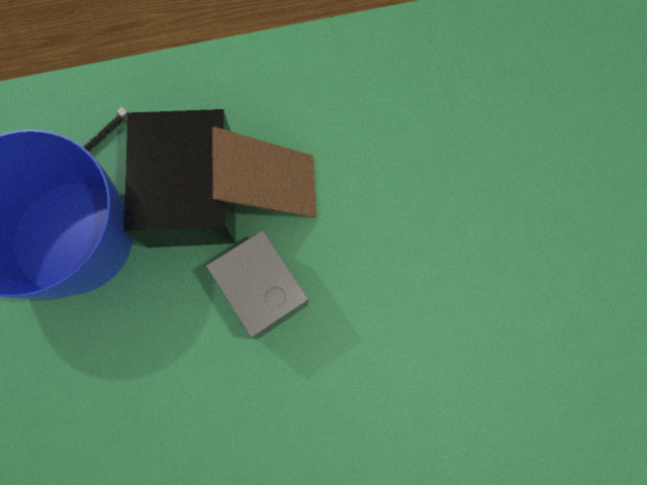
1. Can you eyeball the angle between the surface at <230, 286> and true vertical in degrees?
90 degrees
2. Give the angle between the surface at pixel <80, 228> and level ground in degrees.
0 degrees
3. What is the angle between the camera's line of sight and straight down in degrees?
13 degrees
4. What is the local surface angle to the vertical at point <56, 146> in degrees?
5 degrees
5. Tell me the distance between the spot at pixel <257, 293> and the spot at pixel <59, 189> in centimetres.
26.1 cm
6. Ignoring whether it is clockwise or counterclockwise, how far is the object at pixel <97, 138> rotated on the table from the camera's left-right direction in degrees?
48 degrees
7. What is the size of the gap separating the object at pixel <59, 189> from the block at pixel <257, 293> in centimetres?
8.6 cm
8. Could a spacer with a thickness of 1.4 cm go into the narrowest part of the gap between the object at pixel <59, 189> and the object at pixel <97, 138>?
yes
